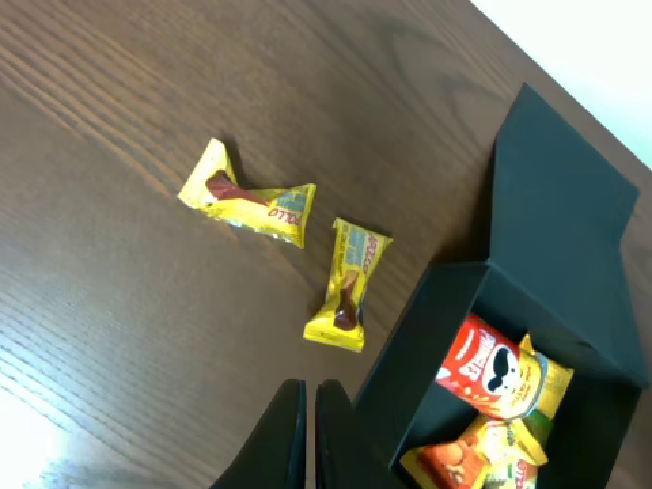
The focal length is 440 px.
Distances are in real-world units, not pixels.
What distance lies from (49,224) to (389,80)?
1.045 ft

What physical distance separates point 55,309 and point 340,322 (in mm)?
211

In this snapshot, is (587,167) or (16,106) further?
(587,167)

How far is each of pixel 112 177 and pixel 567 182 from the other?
1.502ft

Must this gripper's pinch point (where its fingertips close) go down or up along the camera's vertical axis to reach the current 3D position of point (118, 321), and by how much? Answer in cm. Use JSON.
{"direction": "down", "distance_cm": 2.4}

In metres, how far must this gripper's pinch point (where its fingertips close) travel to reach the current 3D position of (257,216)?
0.25

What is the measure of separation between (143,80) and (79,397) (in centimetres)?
24.5

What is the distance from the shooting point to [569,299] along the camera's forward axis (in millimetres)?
392

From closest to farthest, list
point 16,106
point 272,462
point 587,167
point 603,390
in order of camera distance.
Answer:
1. point 272,462
2. point 16,106
3. point 603,390
4. point 587,167

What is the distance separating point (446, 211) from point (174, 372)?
28.6 cm

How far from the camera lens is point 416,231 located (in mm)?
421

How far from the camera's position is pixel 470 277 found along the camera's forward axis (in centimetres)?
35.8

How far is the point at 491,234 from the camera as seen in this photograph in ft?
1.23

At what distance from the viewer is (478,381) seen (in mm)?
347

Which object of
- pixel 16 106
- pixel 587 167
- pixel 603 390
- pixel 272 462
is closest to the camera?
pixel 272 462

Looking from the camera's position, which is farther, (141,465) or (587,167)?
(587,167)

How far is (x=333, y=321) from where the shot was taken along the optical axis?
348 millimetres

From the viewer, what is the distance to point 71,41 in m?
0.33

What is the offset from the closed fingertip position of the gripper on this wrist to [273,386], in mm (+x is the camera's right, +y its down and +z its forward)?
(-39, 83, 265)

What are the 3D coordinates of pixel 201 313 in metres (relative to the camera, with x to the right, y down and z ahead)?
(-0.098, 0.054, 0.345)

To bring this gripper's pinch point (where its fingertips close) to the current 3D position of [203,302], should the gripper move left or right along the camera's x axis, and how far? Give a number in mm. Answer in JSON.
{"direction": "left", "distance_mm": 93}

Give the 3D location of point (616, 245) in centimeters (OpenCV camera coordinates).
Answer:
(32.1, 0.1, 49.8)

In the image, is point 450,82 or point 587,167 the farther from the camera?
point 587,167

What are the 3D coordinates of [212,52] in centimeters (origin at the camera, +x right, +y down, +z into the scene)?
(-9.5, -16.1, 36.5)

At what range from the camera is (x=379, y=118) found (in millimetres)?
417

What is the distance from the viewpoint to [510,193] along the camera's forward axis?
0.43 meters

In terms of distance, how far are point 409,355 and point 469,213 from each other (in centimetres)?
16.5
